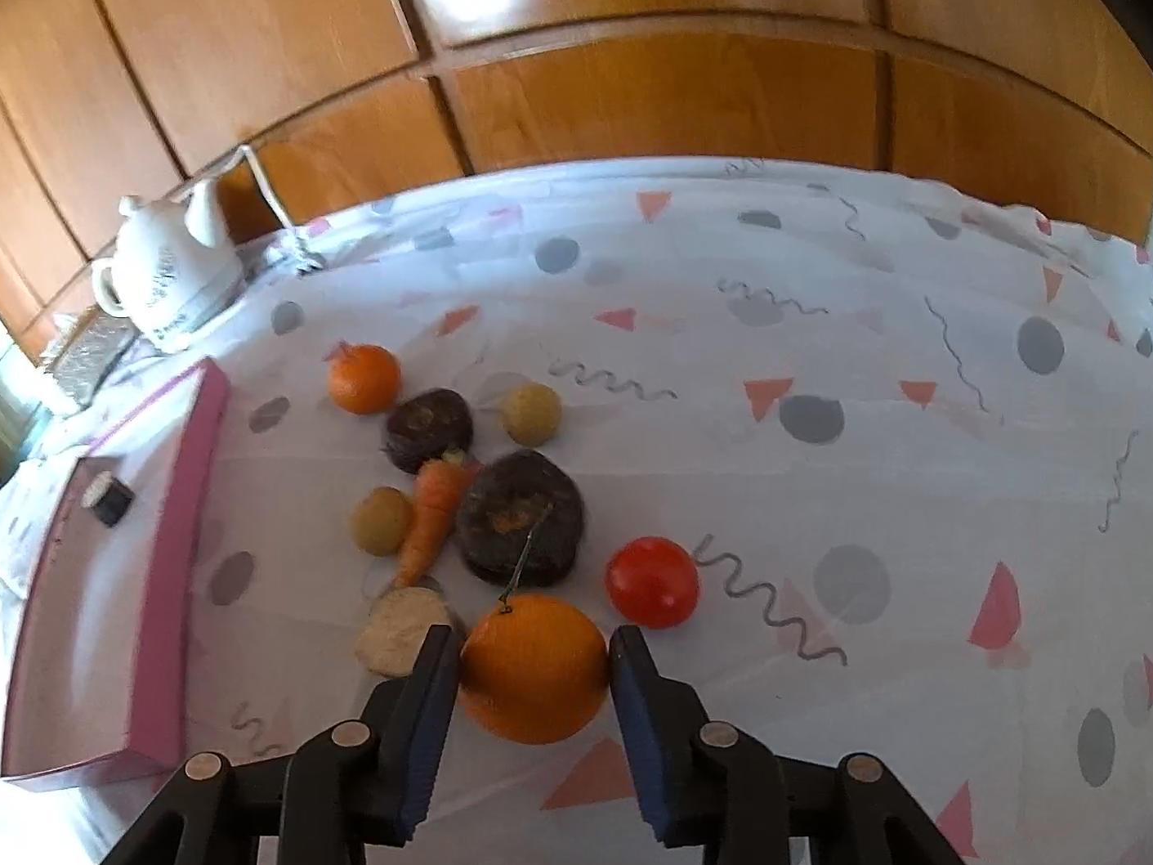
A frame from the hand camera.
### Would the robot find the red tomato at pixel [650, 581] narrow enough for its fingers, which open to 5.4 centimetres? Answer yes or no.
yes

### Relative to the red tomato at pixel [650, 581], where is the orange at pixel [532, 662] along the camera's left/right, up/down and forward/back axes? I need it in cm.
4 to the left, then 1 down, then 4 back

